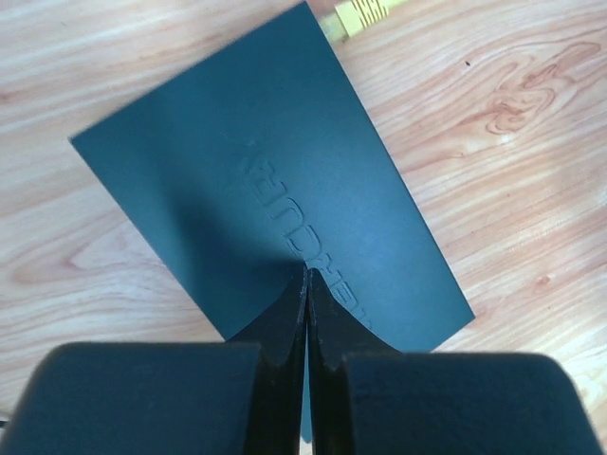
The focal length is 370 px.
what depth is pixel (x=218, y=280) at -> about 143 millimeters
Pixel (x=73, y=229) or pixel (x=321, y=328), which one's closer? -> pixel (x=321, y=328)
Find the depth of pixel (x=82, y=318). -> about 158 millimeters
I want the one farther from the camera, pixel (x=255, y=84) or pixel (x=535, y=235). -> pixel (x=535, y=235)
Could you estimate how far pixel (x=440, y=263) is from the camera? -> about 167 millimeters
